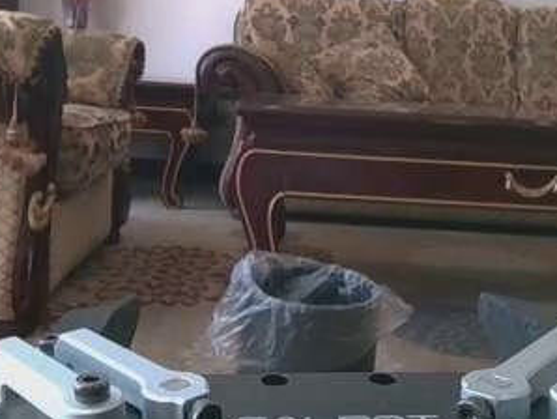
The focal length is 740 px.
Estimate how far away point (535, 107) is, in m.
3.283
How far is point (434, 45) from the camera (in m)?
3.396
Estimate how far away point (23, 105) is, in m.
1.379
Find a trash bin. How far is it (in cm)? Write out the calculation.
Pixel: (294, 313)
Endpoints: (218, 307), (392, 329)
Apparent span = √((392 − 218)² + (329 − 307)²) = 175 px
Physical span ≈ 26.3 cm
Depth = focal length × physical span / apparent span = 740 × 26.3 / 175 = 111.2 cm
